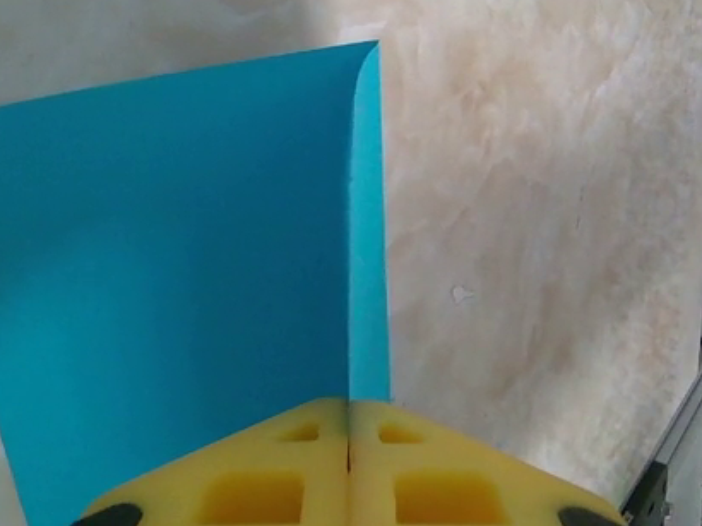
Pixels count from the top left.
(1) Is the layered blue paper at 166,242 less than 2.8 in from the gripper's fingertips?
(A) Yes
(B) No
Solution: A
